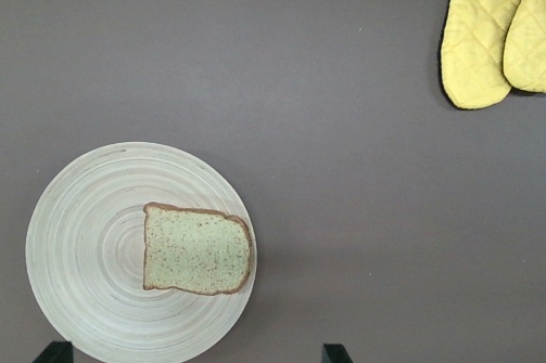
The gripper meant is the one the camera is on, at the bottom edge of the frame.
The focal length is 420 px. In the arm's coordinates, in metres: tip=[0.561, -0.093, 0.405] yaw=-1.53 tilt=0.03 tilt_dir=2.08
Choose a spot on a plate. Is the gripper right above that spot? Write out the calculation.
Plate: at (86, 243)
Spot straight below the gripper: (227, 211)
Error right in the image ≈ -0.192 m
Error up in the image ≈ -0.043 m
Image right, in the arm's axes = (cos(yaw), sin(yaw)) = (cos(-1.53), sin(-1.53)) = (0.041, -0.999)
Image up, in the arm's axes = (-sin(yaw), cos(yaw)) = (0.999, 0.041)
Move = error right × image right + error up × image up = -0.192 × (0.041, -0.999) + (-0.043) × (0.999, 0.041) = (-0.051, 0.190) m
Target = tip + move = (0.561, -0.093) + (-0.051, 0.190) = (0.510, 0.097) m
Distance to move = √((-0.051)² + 0.190²) = 0.197 m
Lined up (within 0.02 m)? 0.197 ≥ 0.02, so no
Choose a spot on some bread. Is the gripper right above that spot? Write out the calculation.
Bread: at (197, 247)
Spot straight below the gripper: (227, 211)
Error right in the image ≈ -0.040 m
Error up in the image ≈ -0.044 m
Image right, in the arm's axes = (cos(yaw), sin(yaw)) = (cos(-1.53), sin(-1.53)) = (0.041, -0.999)
Image up, in the arm's axes = (-sin(yaw), cos(yaw)) = (0.999, 0.041)
Move = error right × image right + error up × image up = -0.040 × (0.041, -0.999) + (-0.044) × (0.999, 0.041) = (-0.046, 0.038) m
Target = tip + move = (0.561, -0.093) + (-0.046, 0.038) = (0.515, -0.055) m
Distance to move = √((-0.046)² + 0.038²) = 0.060 m
Lined up (within 0.02 m)? 0.060 ≥ 0.02, so no
